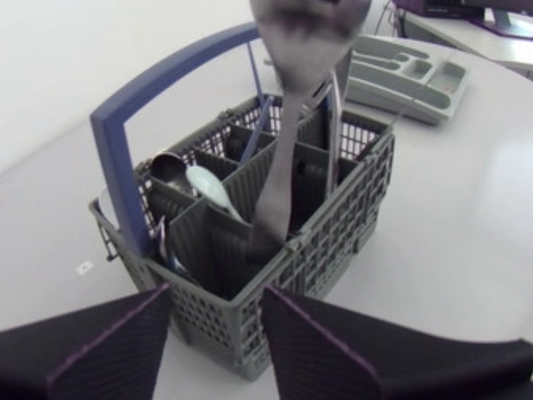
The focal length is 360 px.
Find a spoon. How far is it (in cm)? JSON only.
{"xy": [206, 182], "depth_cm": 24.8}
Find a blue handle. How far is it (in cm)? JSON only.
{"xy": [108, 120], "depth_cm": 15.9}
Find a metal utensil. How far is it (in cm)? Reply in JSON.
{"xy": [306, 25], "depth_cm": 9.1}
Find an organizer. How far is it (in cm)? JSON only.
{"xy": [229, 339], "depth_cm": 20.3}
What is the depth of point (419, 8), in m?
1.06
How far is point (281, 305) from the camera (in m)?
0.09
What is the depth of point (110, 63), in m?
0.70
